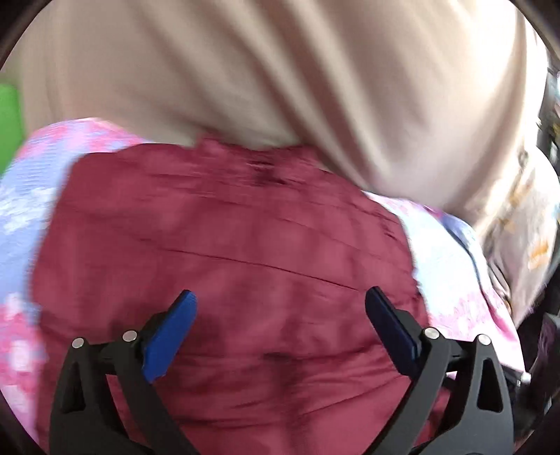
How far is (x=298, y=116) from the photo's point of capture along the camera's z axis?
271 mm

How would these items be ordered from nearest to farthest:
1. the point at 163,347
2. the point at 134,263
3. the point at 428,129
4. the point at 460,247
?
the point at 163,347
the point at 134,263
the point at 428,129
the point at 460,247

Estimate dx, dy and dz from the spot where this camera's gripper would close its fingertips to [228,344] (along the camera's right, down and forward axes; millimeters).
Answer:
(-46, 72, 48)

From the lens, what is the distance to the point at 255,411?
13.9 cm

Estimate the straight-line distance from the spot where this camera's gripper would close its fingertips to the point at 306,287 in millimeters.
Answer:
112

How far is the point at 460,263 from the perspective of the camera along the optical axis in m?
0.393

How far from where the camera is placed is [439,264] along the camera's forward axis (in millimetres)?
374

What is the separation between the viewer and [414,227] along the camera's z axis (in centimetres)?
42.1

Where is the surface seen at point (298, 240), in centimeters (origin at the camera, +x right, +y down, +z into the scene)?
(2.5, 1.2, 26.2)

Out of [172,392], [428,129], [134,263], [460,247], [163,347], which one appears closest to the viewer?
[163,347]

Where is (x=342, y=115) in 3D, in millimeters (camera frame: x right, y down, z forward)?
(94, -167, 270)

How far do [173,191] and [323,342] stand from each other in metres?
0.259

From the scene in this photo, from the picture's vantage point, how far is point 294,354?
0.191 meters

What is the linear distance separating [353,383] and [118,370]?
21.8 cm

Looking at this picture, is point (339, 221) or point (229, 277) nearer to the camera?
point (229, 277)

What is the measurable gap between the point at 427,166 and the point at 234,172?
398 millimetres

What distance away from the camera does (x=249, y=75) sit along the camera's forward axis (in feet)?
0.702

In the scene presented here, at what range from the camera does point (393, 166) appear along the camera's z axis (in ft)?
1.194

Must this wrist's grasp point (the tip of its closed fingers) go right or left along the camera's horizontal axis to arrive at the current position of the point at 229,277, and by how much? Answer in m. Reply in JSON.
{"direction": "left", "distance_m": 0.050}

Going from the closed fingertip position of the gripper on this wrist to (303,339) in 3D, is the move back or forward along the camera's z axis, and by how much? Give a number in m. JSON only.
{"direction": "forward", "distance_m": 0.071}

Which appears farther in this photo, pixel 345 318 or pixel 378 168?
pixel 378 168

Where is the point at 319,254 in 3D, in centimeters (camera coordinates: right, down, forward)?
(5.0, 2.9, 25.8)

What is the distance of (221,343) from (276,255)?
0.374 ft

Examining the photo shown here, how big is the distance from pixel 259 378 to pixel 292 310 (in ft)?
0.264

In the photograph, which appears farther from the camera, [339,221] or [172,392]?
[339,221]

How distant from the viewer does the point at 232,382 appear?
15.6 centimetres

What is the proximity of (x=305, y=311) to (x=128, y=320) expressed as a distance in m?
0.183
